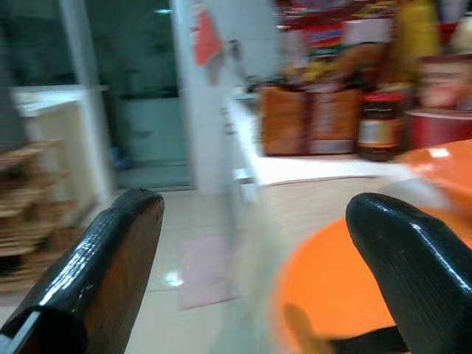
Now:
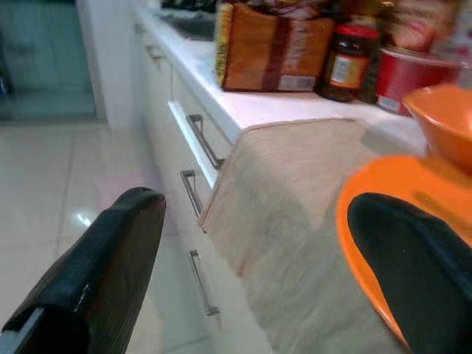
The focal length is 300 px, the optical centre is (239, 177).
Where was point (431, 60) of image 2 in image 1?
[457, 117]
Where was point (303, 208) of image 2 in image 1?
[281, 249]
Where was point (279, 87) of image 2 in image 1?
[314, 151]
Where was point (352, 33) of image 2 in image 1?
[375, 99]
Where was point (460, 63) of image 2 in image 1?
out of view
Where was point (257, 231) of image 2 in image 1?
[258, 274]
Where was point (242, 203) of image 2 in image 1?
[253, 250]
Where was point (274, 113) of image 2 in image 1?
[299, 173]
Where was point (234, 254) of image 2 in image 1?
[245, 298]
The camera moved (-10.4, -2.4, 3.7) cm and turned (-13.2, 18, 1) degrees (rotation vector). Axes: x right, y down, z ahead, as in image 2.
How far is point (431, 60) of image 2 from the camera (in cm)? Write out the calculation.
Same point in image 1: (457, 117)
Lens distortion: small
With the camera's turn undone = (457, 117) rotated by (13.2, -18, -1) degrees = (344, 53)
Shift in x = 344 - 431 = -87 px
Pixels from centre = 344 - 239 = 105 px
Depth = (focal length * move right - pixels from centre * move ahead) / shift = (300 * (-10.4) - 105 * 3.7) / (-87) = (-3120 - 388.5) / (-87) = -3508.5 / (-87) = 40.3 cm
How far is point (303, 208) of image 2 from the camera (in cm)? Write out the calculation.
Same point in image 1: (281, 249)
Lens distortion: small
With the camera's turn undone = (281, 249) rotated by (13.2, -18, -1) degrees = (186, 178)
Shift in x = 186 - 303 = -117 px
Pixels from centre = 186 - 239 = -53 px
Depth = (focal length * move right - pixels from centre * move ahead) / shift = (300 * (-10.4) - (-53) * 3.7) / (-117) = (-3120 - (-196.1)) / (-117) = -2923.9 / (-117) = 25.0 cm
